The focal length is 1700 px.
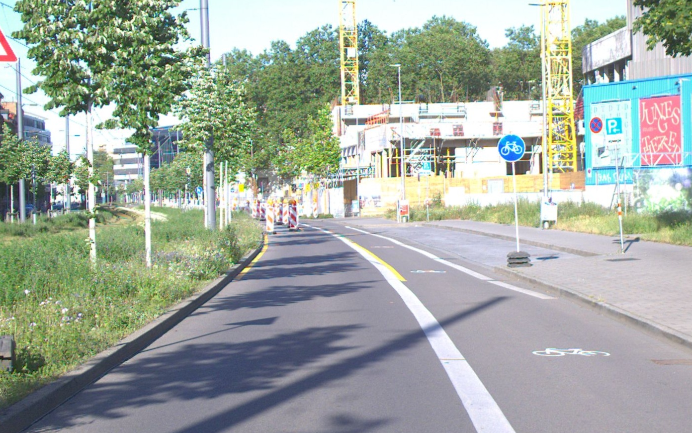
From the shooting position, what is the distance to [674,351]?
17.6 m

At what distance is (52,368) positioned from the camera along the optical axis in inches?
546

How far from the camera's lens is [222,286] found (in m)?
27.3

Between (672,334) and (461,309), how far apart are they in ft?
16.5

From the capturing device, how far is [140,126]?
31.7 metres

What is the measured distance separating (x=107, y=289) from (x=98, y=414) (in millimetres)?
9375

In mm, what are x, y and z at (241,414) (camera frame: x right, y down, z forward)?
(-743, 1399, 12154)

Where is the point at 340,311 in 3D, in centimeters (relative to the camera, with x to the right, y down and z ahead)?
(-8, 127, 2286)

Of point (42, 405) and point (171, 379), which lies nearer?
point (42, 405)

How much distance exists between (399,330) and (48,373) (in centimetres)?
736

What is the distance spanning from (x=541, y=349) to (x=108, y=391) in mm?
5785

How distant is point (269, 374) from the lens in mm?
14871

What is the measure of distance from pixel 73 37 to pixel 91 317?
24.1 feet

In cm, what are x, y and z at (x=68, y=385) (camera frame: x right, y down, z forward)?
(-210, 127, 1296)

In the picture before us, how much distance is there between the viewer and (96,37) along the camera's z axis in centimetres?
2442

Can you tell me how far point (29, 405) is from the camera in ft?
38.1

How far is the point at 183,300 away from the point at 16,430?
1244 centimetres

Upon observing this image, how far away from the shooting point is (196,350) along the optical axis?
1697 centimetres

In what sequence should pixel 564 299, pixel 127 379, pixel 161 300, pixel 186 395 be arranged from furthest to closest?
1. pixel 564 299
2. pixel 161 300
3. pixel 127 379
4. pixel 186 395

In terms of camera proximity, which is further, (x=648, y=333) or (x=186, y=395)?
(x=648, y=333)

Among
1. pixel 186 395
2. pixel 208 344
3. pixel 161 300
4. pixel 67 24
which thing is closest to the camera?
pixel 186 395

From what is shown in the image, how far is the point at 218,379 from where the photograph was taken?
14.5 meters

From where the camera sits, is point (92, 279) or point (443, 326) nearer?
point (443, 326)
